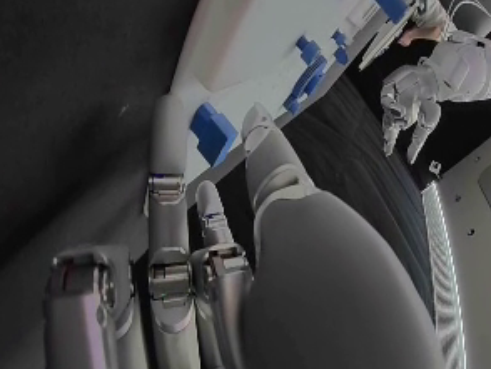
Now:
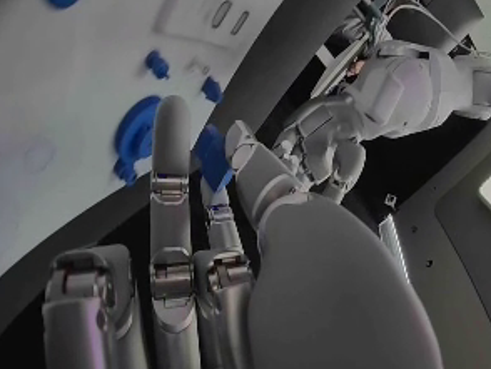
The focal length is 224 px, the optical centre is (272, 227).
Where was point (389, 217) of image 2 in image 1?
[433, 185]
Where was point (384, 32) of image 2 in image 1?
[437, 5]
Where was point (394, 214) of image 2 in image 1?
[438, 182]
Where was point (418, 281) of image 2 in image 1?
[459, 249]
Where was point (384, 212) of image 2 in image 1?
[428, 179]
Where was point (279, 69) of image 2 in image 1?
[360, 43]
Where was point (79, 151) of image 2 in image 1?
[281, 93]
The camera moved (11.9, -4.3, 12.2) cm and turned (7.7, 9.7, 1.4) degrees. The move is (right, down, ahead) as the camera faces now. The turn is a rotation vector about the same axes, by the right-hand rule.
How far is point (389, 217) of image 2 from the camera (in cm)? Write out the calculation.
Same point in image 1: (433, 185)
Lens distortion: too large to triangulate
Estimated depth ≈ 308.5 cm
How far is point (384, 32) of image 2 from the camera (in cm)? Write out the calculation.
Same point in image 1: (437, 5)
Lens distortion: too large to triangulate
Estimated depth ≈ 108.0 cm
